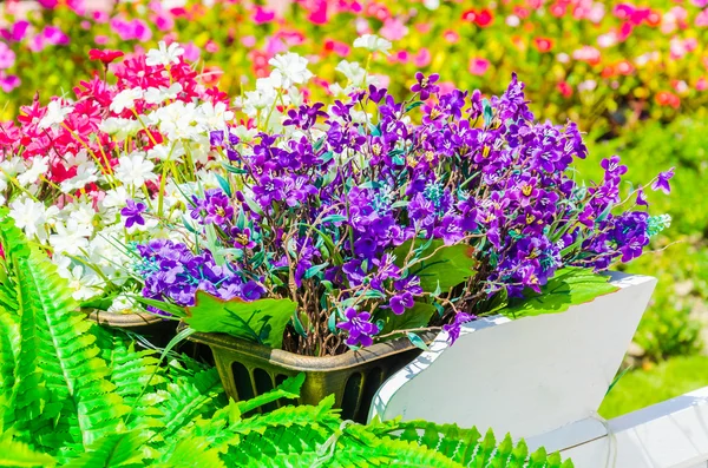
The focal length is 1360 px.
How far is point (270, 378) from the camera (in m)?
1.140
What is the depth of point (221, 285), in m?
1.121
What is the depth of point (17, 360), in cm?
106.2
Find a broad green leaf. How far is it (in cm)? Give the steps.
Location: (562, 292)
Edge pixels: (502, 314), (608, 277)
Apparent size = sqrt((608 - 502)**2 + (314 - 277)**2) = 112 px
True size ~ 10.1 cm
Distance = focal length * true size / apparent size = 1360 * 10.1 / 112 = 122.6 cm
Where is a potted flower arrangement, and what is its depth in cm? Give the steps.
Location: (380, 230)
Edge pixels: (139, 277), (668, 173)
Apparent size = sqrt((668 - 139)**2 + (277 - 173)**2) = 539 px
True size ~ 45.9 cm
Distance = focal length * true size / apparent size = 1360 * 45.9 / 539 = 115.8 cm
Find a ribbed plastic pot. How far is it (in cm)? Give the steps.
Location: (319, 371)
Edge pixels: (189, 338), (408, 362)
Apparent size = sqrt((408 - 189)**2 + (362 - 338)**2) = 220 px
True size ~ 18.3 cm
Distance = focal length * true size / apparent size = 1360 * 18.3 / 220 = 113.1 cm
